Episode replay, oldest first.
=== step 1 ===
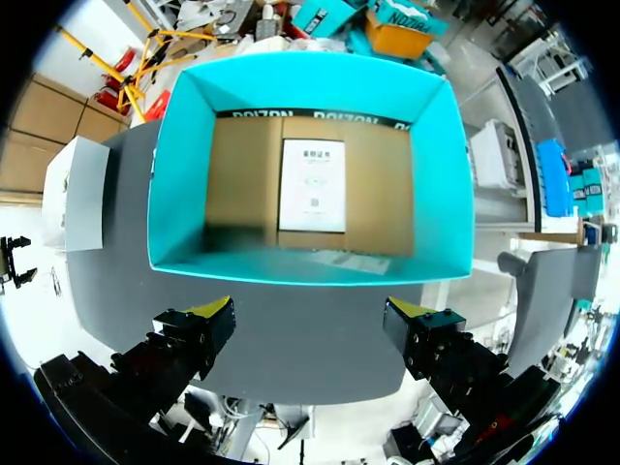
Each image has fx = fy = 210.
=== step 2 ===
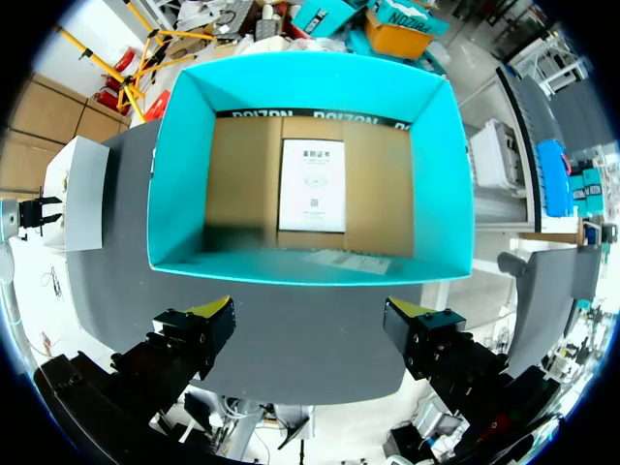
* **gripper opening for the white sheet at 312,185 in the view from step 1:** 112 mm
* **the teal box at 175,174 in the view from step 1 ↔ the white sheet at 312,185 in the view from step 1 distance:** 223 mm
